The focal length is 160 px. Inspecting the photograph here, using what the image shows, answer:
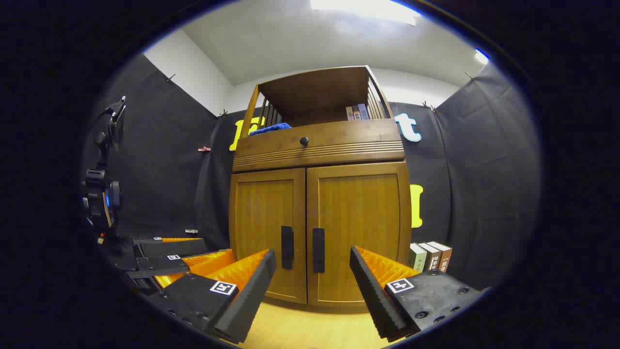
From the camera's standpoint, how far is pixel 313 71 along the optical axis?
572 mm

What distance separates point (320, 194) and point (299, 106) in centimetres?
69.8

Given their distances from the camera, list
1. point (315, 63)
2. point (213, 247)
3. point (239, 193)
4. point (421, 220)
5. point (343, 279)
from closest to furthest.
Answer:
point (343, 279)
point (239, 193)
point (421, 220)
point (213, 247)
point (315, 63)

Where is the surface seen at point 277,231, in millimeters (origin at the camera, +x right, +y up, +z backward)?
(-95, -172, -406)

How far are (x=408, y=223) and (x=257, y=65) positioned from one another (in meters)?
2.395

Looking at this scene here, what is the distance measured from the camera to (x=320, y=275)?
34.3cm

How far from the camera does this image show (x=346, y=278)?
324mm

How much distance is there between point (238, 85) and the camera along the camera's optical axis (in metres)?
1.790

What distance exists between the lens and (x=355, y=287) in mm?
310

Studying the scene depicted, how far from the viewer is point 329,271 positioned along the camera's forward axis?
34.1 cm

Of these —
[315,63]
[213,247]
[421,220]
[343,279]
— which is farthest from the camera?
[315,63]

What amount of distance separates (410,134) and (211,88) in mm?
2166

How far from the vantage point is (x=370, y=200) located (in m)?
0.357

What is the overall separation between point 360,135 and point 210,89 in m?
1.976

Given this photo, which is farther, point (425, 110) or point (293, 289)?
point (425, 110)

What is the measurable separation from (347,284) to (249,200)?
0.400 metres

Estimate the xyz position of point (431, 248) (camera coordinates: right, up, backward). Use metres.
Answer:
(0.407, -0.271, -0.349)

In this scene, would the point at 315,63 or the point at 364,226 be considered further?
the point at 315,63

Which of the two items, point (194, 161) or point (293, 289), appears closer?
point (293, 289)

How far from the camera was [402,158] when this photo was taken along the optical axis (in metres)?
0.352

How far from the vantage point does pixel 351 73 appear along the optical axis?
55.5cm

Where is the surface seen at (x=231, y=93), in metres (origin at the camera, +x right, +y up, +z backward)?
(-1.168, 1.401, -1.738)

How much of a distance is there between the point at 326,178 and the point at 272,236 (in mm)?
243
